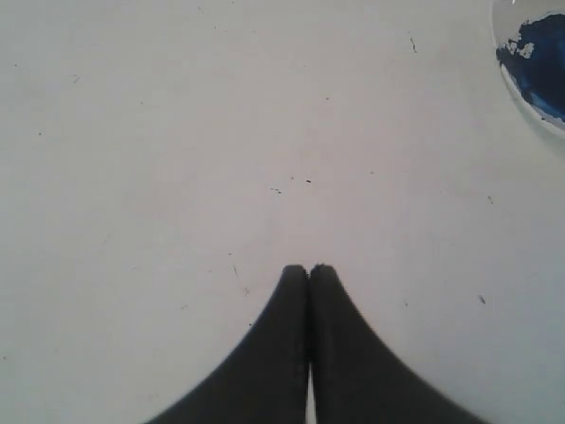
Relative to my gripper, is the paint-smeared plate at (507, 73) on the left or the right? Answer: right
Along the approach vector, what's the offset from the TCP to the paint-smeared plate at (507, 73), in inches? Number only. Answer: 10.5
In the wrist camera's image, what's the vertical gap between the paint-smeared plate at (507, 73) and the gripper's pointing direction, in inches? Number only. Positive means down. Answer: -0.7
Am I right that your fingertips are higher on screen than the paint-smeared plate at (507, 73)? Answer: no
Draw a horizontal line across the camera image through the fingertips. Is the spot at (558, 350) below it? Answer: yes
